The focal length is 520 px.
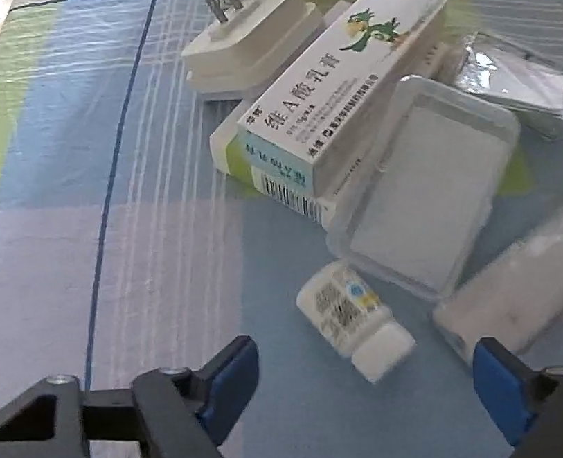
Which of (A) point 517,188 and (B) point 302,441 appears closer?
(B) point 302,441

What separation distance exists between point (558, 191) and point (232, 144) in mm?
168

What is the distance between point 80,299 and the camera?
235 mm

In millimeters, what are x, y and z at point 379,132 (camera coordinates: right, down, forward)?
(43, -43, 224)

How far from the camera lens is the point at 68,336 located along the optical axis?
22.8 centimetres

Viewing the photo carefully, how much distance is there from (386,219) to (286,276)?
5.2 cm

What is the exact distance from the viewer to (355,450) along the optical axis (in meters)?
0.198

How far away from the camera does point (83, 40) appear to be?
311 mm

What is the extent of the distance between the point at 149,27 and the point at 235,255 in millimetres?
172

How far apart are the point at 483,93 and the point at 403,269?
9.2 centimetres

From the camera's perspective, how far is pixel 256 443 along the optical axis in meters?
0.203

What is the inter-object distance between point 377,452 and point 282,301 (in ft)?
0.255

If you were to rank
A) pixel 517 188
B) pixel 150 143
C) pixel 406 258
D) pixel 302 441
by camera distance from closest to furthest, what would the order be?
pixel 302 441
pixel 406 258
pixel 517 188
pixel 150 143

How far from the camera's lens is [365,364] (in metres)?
0.195

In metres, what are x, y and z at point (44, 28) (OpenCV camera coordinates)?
(-0.173, -0.138, 0.321)

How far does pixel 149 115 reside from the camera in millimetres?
280

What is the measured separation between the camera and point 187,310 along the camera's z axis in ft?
0.755

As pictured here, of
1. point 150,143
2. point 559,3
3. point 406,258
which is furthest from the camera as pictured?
point 559,3

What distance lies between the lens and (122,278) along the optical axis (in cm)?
23.9

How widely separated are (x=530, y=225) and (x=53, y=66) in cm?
30.1

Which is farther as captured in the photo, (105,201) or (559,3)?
(559,3)

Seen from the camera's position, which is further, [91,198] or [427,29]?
[91,198]

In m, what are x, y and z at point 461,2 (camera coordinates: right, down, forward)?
(0.115, -0.152, 0.306)
